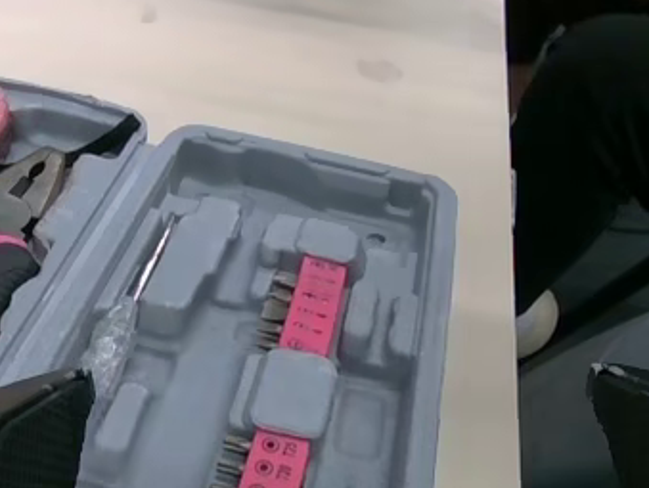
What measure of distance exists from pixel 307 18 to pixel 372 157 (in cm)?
14.6

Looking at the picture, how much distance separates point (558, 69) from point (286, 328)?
71.0 centimetres

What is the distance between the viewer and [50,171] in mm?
287

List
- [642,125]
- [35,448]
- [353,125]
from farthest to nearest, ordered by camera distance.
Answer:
1. [642,125]
2. [353,125]
3. [35,448]

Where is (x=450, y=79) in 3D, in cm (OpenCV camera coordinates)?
(6.9, -8.9, 43.0)

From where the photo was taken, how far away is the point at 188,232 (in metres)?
0.271

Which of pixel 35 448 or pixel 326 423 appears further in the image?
pixel 326 423

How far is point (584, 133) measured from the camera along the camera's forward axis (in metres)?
0.850

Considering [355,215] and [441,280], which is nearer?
[441,280]

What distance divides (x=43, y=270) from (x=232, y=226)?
68 mm

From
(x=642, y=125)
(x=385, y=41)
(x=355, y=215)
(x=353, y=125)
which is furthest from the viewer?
(x=642, y=125)

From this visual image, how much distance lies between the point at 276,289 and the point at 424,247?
6.1cm

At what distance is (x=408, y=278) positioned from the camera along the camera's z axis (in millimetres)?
277

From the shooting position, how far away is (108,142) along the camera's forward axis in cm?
30.7

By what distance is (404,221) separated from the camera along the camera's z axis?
0.303 meters

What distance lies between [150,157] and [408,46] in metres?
0.212

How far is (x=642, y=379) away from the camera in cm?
9.3

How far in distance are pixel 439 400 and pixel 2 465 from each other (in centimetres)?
17.3

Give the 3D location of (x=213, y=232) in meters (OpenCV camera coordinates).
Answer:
(-0.041, -0.003, 0.272)

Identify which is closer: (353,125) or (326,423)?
(326,423)

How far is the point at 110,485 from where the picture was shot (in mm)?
196

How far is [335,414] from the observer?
228 millimetres

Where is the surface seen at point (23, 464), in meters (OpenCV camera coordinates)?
(-0.031, 0.023, 0.073)
